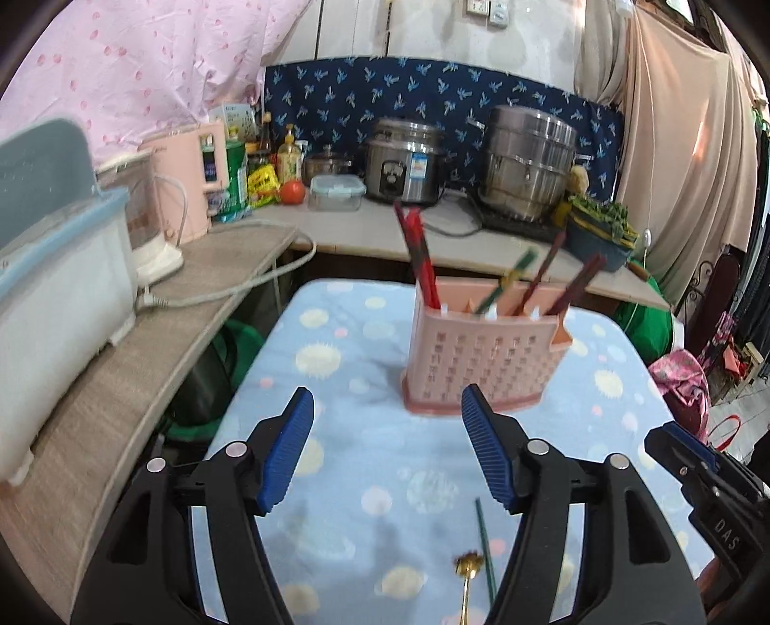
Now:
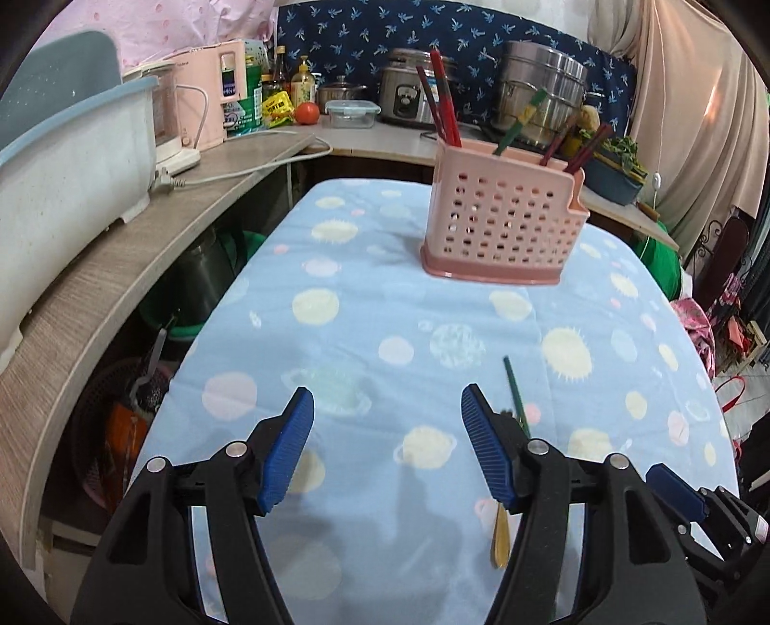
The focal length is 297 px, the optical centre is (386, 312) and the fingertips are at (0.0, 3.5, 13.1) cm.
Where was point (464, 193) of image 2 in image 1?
[442, 349]
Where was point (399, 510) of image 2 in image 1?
out of view
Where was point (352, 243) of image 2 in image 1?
[335, 376]
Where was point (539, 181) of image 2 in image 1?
[520, 331]
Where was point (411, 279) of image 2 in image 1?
[392, 421]
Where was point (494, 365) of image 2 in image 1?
[466, 508]
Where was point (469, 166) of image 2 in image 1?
[448, 327]
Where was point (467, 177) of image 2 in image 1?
[445, 336]
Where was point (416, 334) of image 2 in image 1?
[395, 483]
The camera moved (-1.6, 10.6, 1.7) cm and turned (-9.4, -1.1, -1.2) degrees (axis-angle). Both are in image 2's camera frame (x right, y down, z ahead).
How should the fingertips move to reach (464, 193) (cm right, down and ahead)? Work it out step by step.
Match in image 1: (442, 349)
Lens distortion: too large to triangulate
Estimated depth: about 26.0 cm
Right of the camera: about 7.4 cm
Down from the camera: about -11.4 cm
From the fingertips = (right, down, depth) - fingertips = (7.4, -11.4, 26.0) - (0.0, 3.5, 13.1) = (7.4, -14.9, 12.9) cm
Between the fingers? no
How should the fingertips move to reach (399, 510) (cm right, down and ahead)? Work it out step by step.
Match in image 1: out of view, so can't triangulate
Estimated depth: about 16.0 cm
Right of the camera: about 0.8 cm
Down from the camera: about 12.8 cm
From the fingertips = (right, down, depth) - fingertips = (0.8, 12.8, 16.0) - (0.0, 3.5, 13.1) = (0.8, 9.3, 2.9) cm
Between the fingers? no
